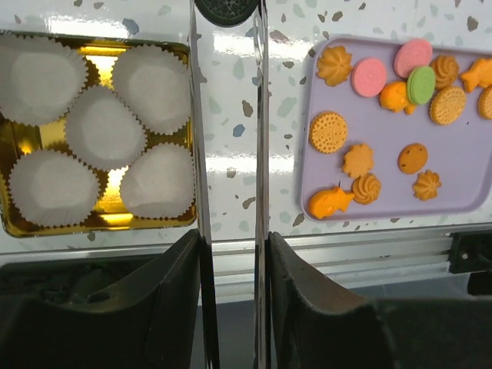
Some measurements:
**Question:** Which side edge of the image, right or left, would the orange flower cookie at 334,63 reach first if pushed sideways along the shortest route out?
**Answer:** Right.

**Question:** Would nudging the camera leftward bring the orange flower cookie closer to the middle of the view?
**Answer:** No.

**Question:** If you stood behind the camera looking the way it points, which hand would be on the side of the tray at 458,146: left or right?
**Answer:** Right.

